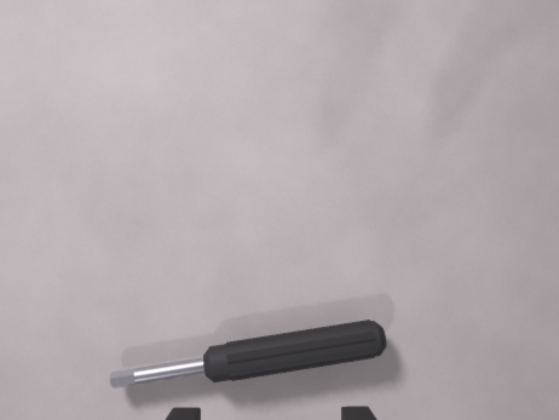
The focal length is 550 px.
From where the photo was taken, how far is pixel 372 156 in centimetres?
23.7

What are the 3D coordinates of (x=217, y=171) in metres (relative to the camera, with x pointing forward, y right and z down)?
(0.234, -0.026, -0.016)

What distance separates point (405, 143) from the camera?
238mm

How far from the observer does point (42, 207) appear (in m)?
0.23

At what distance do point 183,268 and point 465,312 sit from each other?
12.4cm

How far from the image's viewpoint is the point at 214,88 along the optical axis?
23.4 cm

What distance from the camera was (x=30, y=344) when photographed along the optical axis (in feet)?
0.76

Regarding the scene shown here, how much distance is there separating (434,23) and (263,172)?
0.10 meters

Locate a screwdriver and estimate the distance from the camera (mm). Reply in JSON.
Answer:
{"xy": [269, 355], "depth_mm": 220}

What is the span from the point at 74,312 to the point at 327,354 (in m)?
0.11

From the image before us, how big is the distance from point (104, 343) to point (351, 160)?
130mm

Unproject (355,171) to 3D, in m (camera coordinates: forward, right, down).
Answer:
(0.237, 0.032, -0.017)

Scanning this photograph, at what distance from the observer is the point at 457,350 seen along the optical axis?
24.0 cm

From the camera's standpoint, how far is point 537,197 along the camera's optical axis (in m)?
0.24

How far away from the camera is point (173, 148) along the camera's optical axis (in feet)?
0.76
